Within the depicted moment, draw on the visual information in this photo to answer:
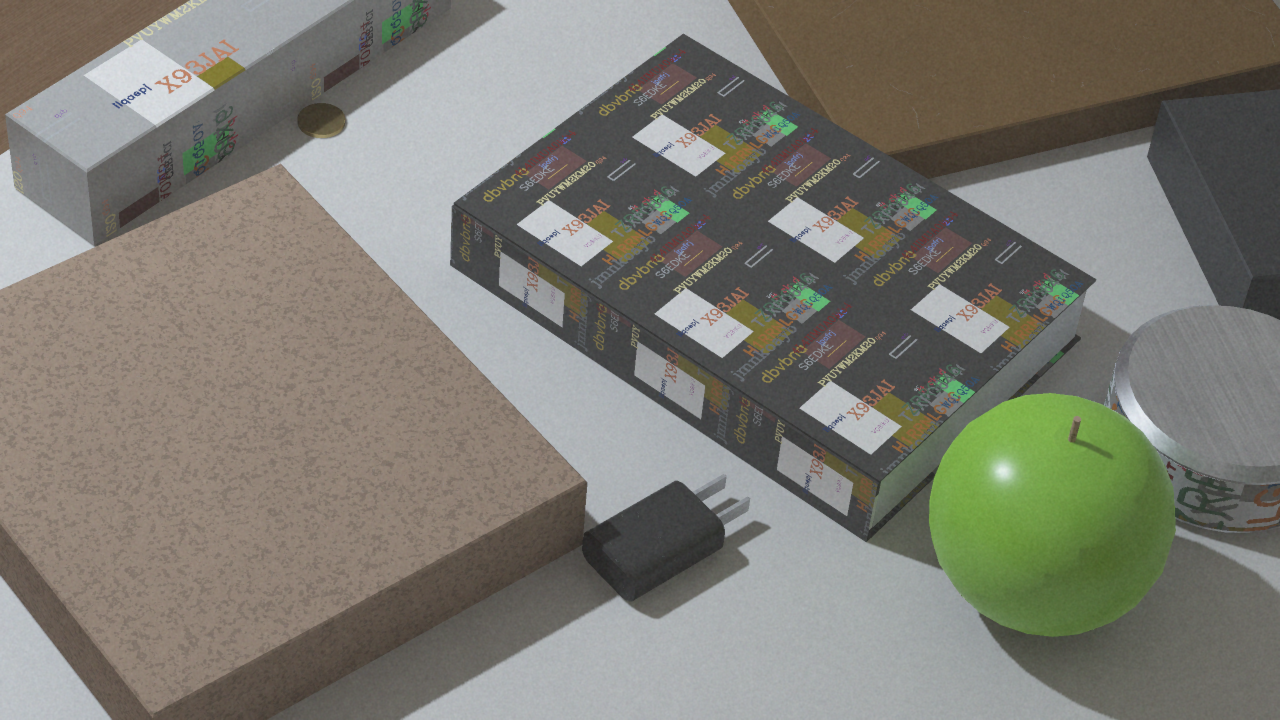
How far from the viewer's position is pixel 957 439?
0.949 m

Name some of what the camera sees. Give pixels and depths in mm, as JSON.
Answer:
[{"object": "charger", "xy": [658, 537], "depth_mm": 962}]

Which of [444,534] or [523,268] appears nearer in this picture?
[444,534]

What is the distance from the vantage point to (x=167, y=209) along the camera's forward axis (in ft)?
3.530

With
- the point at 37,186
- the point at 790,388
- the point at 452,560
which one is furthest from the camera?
the point at 37,186

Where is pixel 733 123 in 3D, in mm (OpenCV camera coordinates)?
(36, -90, 1083)

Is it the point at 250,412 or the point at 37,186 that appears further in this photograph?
the point at 37,186

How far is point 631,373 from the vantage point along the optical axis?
40.38 inches

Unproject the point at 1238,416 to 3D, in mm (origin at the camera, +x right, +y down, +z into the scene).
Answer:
(209, 20, 992)

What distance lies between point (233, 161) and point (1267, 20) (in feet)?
1.390

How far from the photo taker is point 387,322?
996 mm

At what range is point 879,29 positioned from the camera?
114.5cm

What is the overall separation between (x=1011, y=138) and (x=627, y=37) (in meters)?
0.164

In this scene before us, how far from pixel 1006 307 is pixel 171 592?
0.319 metres

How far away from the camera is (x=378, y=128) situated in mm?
1115

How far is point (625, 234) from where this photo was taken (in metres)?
1.038

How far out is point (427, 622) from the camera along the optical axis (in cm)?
94.4

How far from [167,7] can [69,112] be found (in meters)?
1.065
